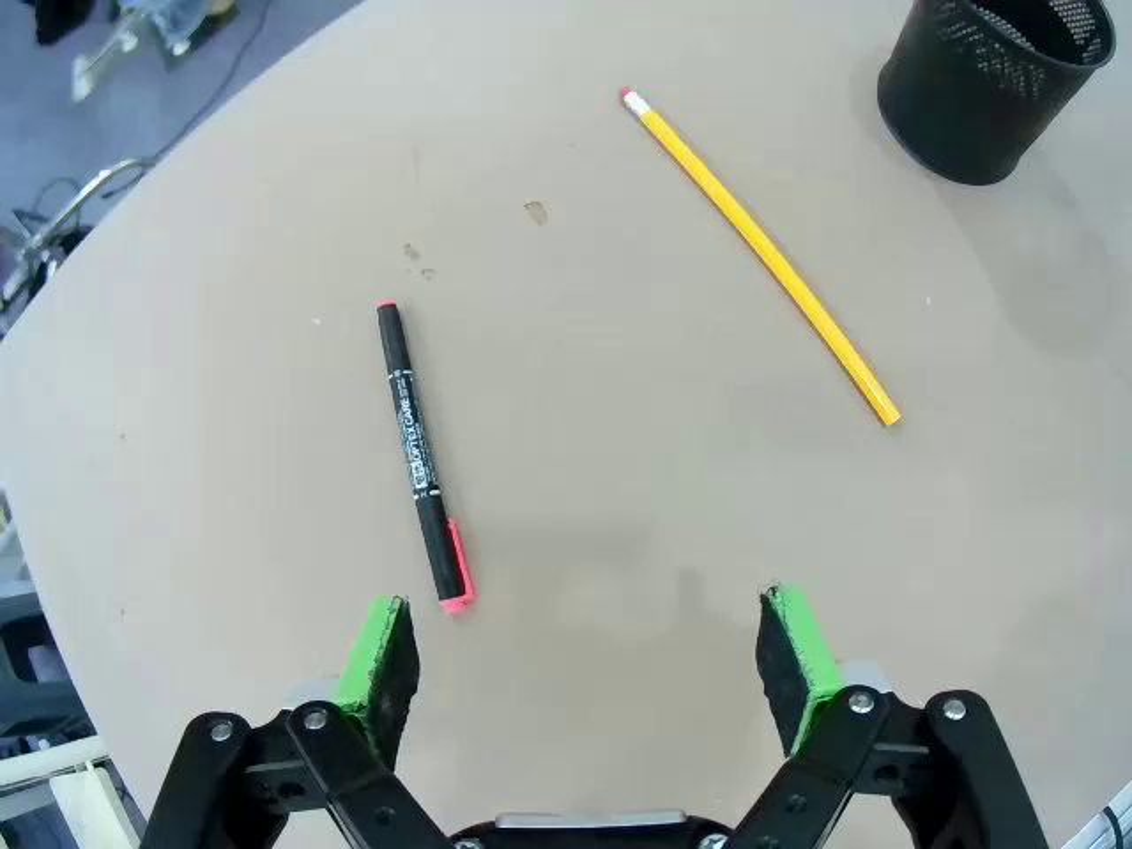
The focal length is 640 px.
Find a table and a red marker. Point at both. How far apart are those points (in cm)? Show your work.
Table: pixel (584, 193), depth ≈ 26.6 cm
Red marker: pixel (423, 458), depth ≈ 25.3 cm
Gap in the image plane ≈ 13.1 cm
Depth gap = 26.6 − 25.3 = 1.3 cm
Straight-line distance = √(gap in the image plane² + depth gap²) = √(13.1² + 1.3²) = 13.2 cm
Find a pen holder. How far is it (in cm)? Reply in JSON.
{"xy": [998, 80], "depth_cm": 17.0}
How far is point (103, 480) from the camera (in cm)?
29.0
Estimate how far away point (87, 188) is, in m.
1.140
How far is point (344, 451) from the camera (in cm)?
26.9
